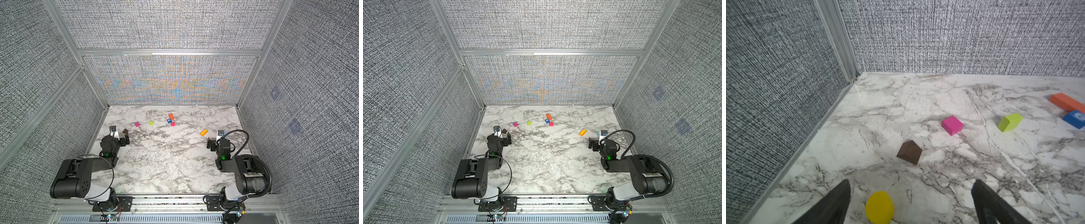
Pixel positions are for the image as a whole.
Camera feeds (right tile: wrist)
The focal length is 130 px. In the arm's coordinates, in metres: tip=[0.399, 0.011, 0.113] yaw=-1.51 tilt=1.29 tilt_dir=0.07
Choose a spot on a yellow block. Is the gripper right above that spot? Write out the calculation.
Yellow block: at (879, 207)
Spot straight below the gripper: (912, 218)
Offset right in the picture ~ -0.038 m
Offset up in the picture ~ 0.005 m
Picture right, in the arm's axes = (cos(yaw), sin(yaw)) = (cos(-1.51), sin(-1.51)) = (0.061, -0.998)
Picture up, in the arm's axes = (-sin(yaw), cos(yaw)) = (0.998, 0.061)
Move = offset right * picture right + offset up * picture up = -0.038 * (0.061, -0.998) + 0.005 * (0.998, 0.061) = (0.003, 0.038) m
Target = tip + move = (0.399, 0.011) + (0.003, 0.038) = (0.402, 0.049) m
Length of the move = sqrt(0.003**2 + 0.038**2) = 0.038 m
Lined up (within 0.02 m)? 0.038 >= 0.02, so no
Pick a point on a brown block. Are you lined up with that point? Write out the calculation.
Brown block: at (909, 152)
Spot straight below the gripper: (912, 218)
Offset right in the picture ~ -0.002 m
Offset up in the picture ~ 0.078 m
Picture right, in the arm's axes = (cos(yaw), sin(yaw)) = (cos(-1.51), sin(-1.51)) = (0.061, -0.998)
Picture up, in the arm's axes = (-sin(yaw), cos(yaw)) = (0.998, 0.061)
Move = offset right * picture right + offset up * picture up = -0.002 * (0.061, -0.998) + 0.078 * (0.998, 0.061) = (0.078, 0.007) m
Target = tip + move = (0.399, 0.011) + (0.078, 0.007) = (0.477, 0.018) m
Length of the move = sqrt(0.078**2 + 0.007**2) = 0.078 m
Lined up (within 0.02 m)? 0.078 >= 0.02, so no
